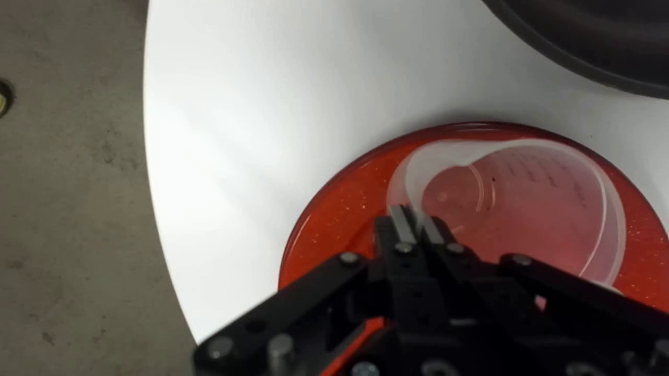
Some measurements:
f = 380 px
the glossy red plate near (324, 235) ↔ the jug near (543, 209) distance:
131 mm
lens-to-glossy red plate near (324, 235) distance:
254 mm
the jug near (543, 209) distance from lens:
215 mm
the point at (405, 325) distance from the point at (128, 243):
1305 mm
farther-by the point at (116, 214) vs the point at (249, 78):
917 mm
